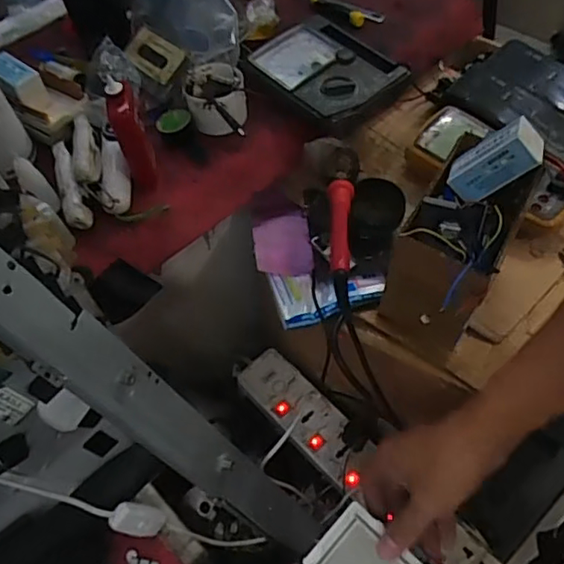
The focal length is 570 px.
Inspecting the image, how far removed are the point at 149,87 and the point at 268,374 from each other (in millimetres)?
357

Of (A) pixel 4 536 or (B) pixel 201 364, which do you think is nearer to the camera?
(A) pixel 4 536

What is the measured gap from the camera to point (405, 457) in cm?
42.9

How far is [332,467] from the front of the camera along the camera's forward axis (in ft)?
2.083

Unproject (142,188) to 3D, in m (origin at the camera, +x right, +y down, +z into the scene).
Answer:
(-0.143, -0.096, 0.580)

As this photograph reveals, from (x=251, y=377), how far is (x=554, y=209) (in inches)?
14.88

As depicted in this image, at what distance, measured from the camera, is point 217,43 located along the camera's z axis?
0.617m

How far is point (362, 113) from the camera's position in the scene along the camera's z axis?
1.969 feet

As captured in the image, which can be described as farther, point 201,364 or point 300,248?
point 201,364

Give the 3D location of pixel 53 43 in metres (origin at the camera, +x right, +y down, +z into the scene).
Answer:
(-0.300, -0.313, 0.740)

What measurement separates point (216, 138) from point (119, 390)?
1.103 feet

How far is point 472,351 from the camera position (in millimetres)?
539

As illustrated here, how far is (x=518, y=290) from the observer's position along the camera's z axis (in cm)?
55.9

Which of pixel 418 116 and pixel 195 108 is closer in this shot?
pixel 195 108

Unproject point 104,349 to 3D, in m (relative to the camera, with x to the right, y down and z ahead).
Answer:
(-0.115, 0.044, 0.373)

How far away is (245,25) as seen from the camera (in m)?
0.638

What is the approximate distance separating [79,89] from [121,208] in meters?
0.169

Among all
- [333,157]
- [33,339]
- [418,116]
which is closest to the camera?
[33,339]

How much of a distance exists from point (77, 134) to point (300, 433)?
0.408 metres

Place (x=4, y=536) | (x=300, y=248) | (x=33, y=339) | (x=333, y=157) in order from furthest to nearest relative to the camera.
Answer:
(x=300, y=248), (x=333, y=157), (x=4, y=536), (x=33, y=339)

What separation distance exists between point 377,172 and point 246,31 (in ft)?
0.717

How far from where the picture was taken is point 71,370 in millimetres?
350

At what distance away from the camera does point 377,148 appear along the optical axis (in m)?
0.663
